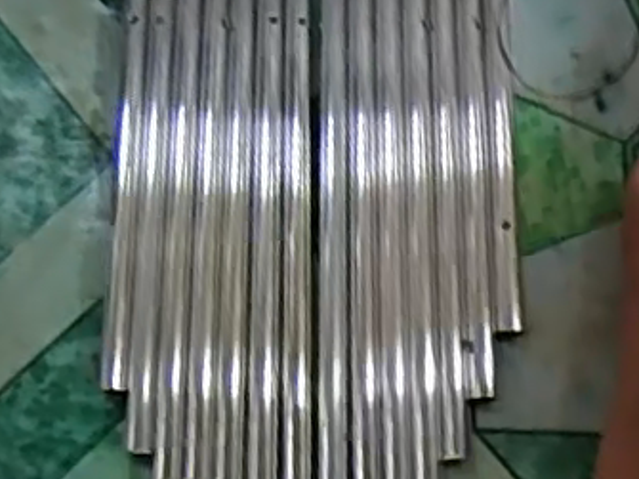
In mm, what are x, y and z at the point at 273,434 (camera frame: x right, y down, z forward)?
(-10, 42, 247)

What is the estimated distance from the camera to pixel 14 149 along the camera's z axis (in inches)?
10.66

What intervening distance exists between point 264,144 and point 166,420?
68 millimetres

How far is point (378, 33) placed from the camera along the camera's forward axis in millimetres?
274

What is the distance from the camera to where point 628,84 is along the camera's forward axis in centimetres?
27.3

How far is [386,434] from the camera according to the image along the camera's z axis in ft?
0.81

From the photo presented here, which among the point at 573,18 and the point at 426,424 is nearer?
the point at 426,424

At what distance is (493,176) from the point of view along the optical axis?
26.2 centimetres

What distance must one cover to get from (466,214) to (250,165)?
51 millimetres

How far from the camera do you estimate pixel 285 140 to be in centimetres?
26.6

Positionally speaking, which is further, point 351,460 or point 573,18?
point 573,18

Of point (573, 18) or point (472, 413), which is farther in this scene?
point (573, 18)

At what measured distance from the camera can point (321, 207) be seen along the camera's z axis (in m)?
0.26

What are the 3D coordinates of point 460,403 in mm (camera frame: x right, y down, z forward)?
(31, 36, 249)

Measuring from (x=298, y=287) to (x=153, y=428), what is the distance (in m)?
0.04

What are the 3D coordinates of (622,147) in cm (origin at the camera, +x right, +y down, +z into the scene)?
(7.1, -2.2, 26.9)

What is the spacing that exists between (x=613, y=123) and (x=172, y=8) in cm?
11.0

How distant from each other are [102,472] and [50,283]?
1.77 inches

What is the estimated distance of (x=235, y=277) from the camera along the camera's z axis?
256 millimetres

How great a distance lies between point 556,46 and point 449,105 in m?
0.03

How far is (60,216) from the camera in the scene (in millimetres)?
265
